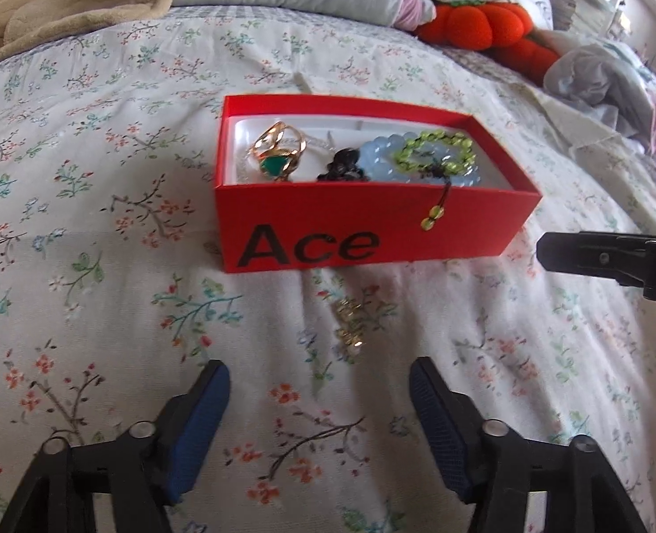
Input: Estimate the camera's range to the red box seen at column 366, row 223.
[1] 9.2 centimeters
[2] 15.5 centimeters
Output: 2
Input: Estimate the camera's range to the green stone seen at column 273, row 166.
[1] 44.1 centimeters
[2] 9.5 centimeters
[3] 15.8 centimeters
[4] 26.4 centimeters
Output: 3
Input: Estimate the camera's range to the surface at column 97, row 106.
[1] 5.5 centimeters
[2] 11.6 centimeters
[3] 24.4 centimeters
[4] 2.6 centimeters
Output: 3
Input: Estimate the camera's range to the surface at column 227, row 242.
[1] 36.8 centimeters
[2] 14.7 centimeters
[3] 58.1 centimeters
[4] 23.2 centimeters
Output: 2
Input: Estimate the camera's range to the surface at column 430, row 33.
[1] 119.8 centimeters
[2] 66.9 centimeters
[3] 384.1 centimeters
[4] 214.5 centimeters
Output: 2
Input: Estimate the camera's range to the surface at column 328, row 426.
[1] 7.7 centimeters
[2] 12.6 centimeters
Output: 2
